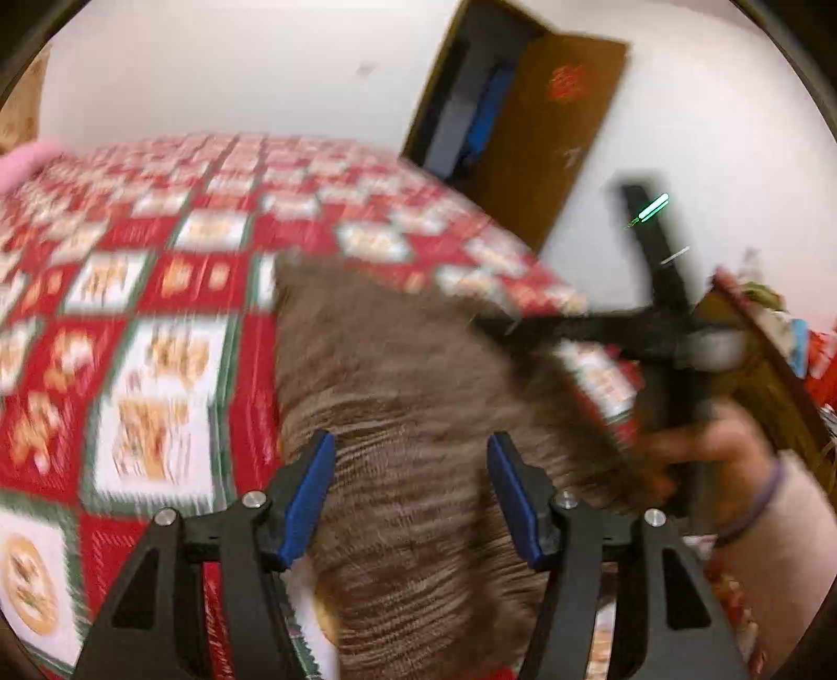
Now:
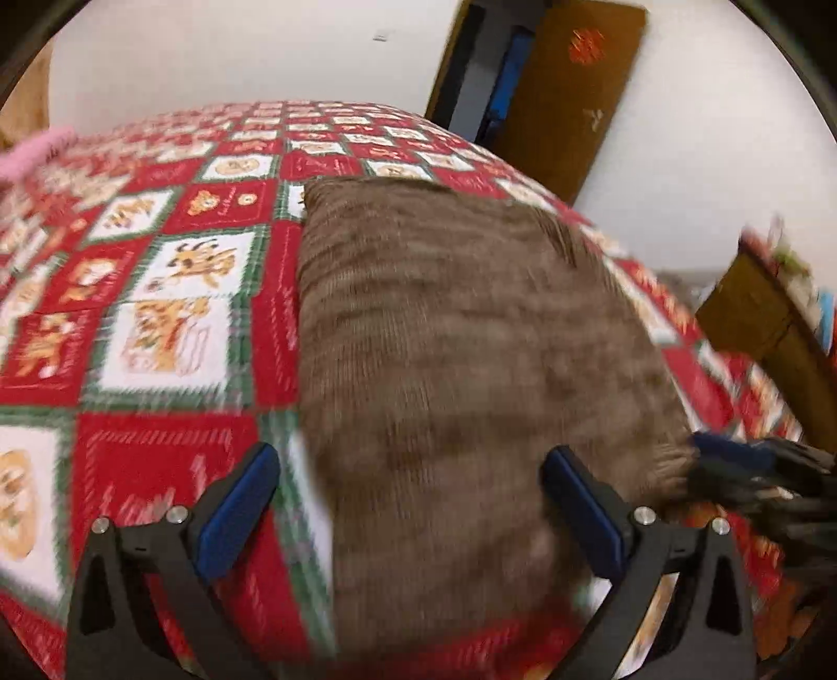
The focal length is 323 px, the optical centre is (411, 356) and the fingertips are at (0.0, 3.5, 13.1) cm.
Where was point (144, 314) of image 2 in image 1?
[127, 414]
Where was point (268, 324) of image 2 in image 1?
[245, 434]
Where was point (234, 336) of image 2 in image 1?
[215, 446]
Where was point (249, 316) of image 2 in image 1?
[227, 424]
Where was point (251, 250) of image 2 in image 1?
[225, 344]
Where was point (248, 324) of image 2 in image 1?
[226, 434]
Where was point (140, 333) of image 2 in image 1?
[127, 436]
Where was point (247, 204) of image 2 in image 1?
[219, 282]
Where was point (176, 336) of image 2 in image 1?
[161, 444]
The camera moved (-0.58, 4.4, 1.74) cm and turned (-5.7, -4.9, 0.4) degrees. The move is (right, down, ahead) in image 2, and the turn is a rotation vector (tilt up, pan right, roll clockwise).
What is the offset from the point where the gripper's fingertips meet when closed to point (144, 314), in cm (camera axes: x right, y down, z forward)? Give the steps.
In image 1: (127, 414)
Lens distortion: too large to triangulate
Estimated depth ≈ 12.8 cm
Right of the camera ≈ -14.4 cm
Down from the camera ≈ -2.3 cm
Offset = (right, down, depth) - fingertips = (-14.4, -2.3, 12.8) - (0.0, 3.5, 13.1) = (-14.4, -5.8, -0.3) cm
Between the fingers? no
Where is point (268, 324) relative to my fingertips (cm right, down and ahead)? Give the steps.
In image 1: (245, 434)
Lens distortion: too large to triangulate
Estimated depth ≈ 15.2 cm
Right of the camera ≈ -7.3 cm
Down from the camera ≈ -1.6 cm
Offset = (right, down, depth) - fingertips = (-7.3, -1.6, 15.2) - (0.0, 3.5, 13.1) = (-7.3, -5.1, 2.1) cm
Between the fingers? no
